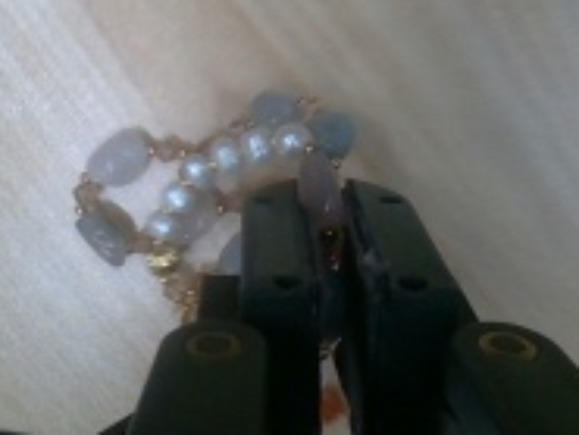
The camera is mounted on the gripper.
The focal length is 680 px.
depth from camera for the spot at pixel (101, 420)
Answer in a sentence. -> Relative to the camera, the spot at pixel (101, 420) sits at a depth of 137 millimetres.
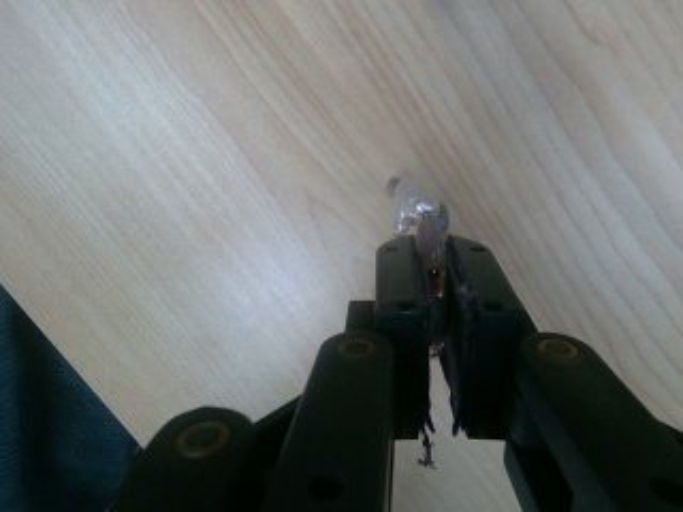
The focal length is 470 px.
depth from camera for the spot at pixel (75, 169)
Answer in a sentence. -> Relative to the camera, the spot at pixel (75, 169) sits at a depth of 198 millimetres.
